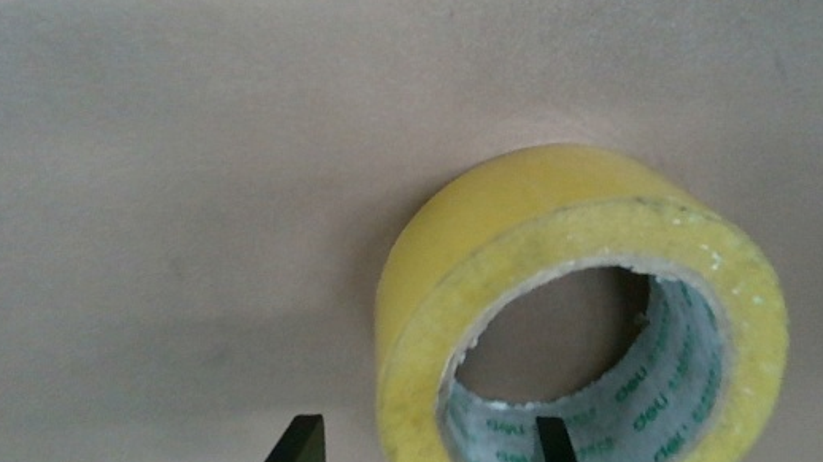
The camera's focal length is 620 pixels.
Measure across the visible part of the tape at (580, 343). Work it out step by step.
Physical size ≈ 9.9 cm
Edges: (377, 389), (778, 288)
Size in the image = sqrt((778 - 377)^2 + (389 - 288)^2) = 414 px
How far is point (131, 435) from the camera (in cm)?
19.8
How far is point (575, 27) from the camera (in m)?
0.17
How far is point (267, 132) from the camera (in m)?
0.17
